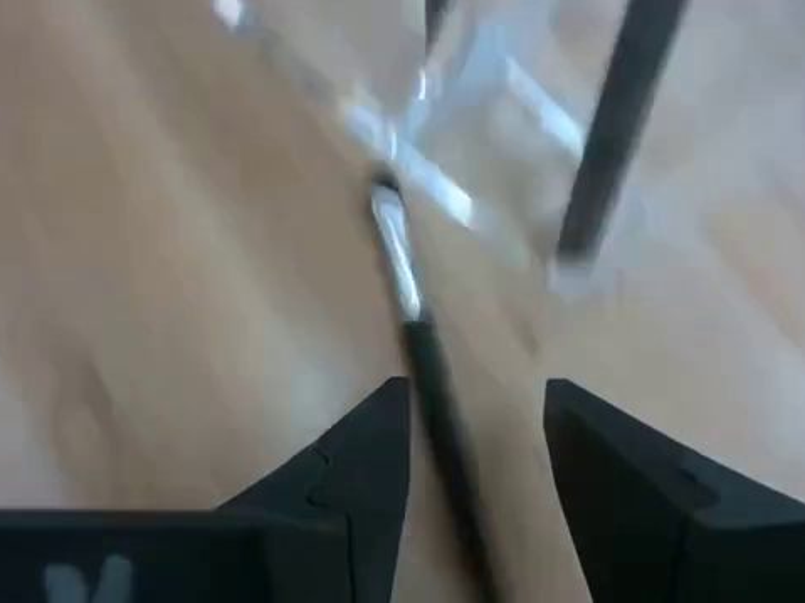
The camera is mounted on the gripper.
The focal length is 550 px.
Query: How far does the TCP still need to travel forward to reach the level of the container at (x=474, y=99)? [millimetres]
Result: 70
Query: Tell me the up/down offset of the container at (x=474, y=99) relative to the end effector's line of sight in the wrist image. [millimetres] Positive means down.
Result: -55
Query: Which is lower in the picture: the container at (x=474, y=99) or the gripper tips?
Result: the gripper tips
